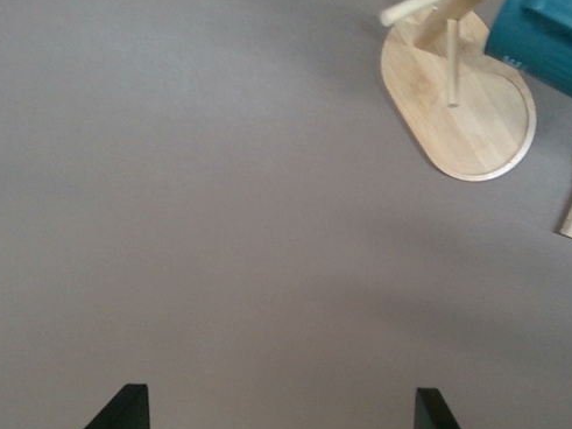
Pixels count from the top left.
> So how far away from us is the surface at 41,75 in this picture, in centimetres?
It's 56.7 cm away.
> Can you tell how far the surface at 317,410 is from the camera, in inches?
The depth is 24.1 in.
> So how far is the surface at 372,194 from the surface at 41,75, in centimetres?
42.5 cm or so.
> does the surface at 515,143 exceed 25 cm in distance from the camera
Yes
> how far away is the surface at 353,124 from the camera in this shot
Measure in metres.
Somewhere near 0.549 m.
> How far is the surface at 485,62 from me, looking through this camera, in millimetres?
Depth: 520 mm.
